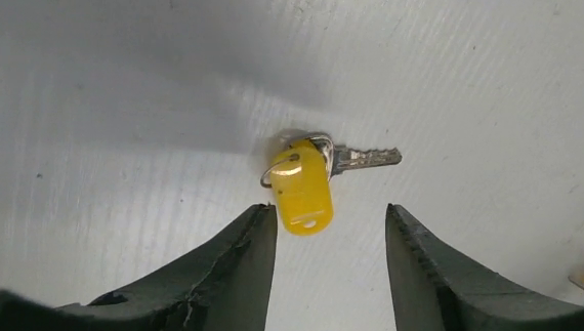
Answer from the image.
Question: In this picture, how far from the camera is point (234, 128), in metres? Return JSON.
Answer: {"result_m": 0.167}

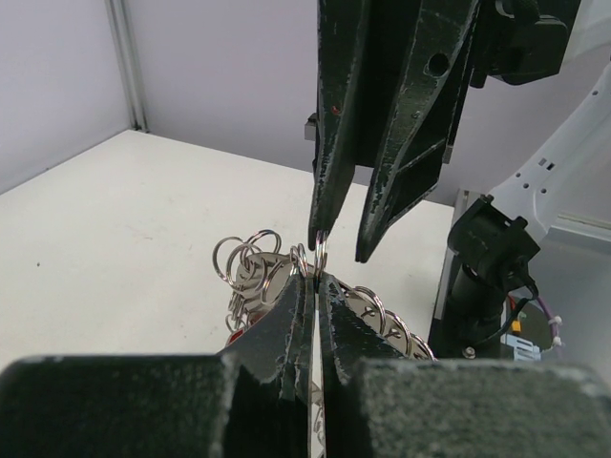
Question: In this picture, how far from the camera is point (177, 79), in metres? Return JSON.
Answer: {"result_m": 0.846}

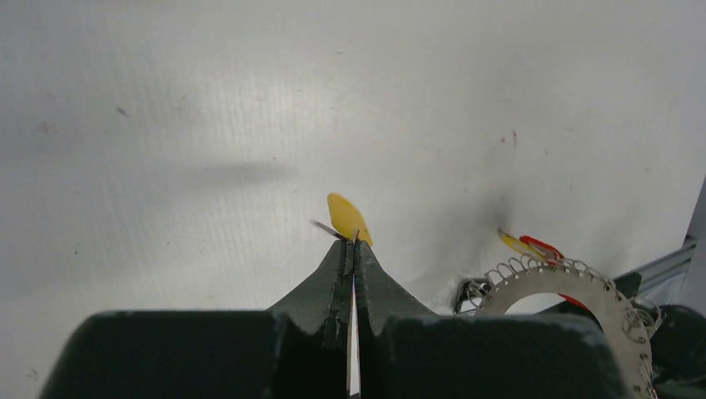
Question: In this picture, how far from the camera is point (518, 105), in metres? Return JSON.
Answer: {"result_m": 0.333}

